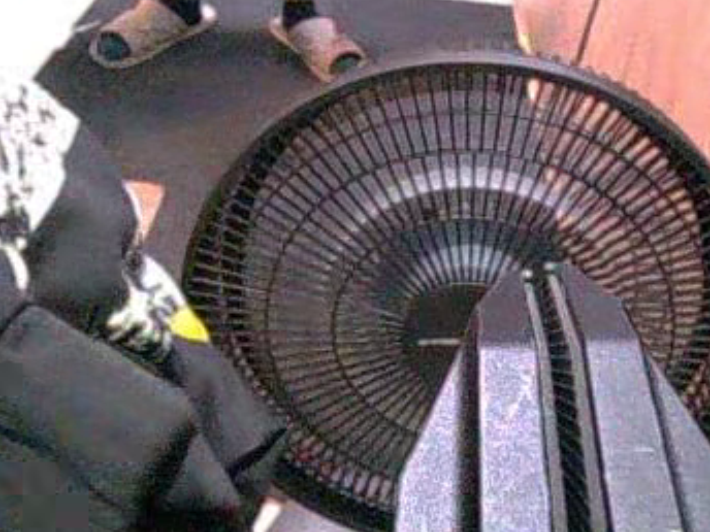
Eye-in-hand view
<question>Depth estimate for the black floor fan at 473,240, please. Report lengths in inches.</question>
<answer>About 18.3 in.</answer>
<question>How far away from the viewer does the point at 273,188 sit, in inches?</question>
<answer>About 18.4 in.</answer>
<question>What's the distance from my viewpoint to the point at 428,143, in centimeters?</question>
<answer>About 44.3 cm.</answer>
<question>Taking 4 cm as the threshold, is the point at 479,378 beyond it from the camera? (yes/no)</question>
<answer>Yes.</answer>
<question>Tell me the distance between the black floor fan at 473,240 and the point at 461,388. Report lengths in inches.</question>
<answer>About 15.1 in.</answer>
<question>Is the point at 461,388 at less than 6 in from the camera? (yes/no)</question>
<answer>Yes.</answer>
